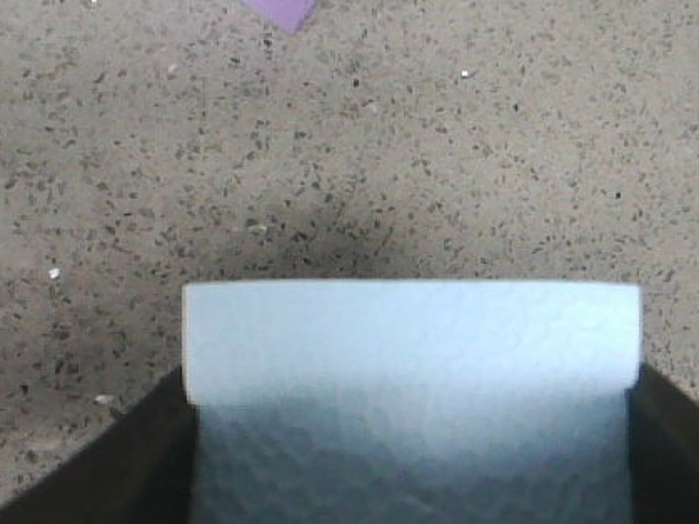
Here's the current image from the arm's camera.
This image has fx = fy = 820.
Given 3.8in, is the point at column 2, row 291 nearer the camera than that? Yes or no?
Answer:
No
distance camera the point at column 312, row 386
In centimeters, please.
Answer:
10.3cm
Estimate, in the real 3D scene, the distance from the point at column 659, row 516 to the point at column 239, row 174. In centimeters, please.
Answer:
17.2cm
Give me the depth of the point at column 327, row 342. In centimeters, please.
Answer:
10.3cm
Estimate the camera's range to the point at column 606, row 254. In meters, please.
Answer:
0.267m
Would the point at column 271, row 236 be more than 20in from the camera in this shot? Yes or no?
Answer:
No
